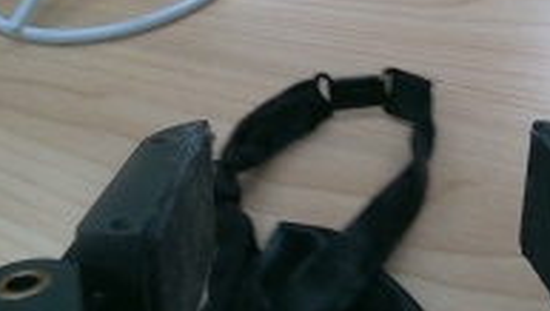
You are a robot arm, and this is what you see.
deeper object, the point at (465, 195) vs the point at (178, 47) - the point at (178, 47)
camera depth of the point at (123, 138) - 0.220m
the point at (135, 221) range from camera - 0.073m
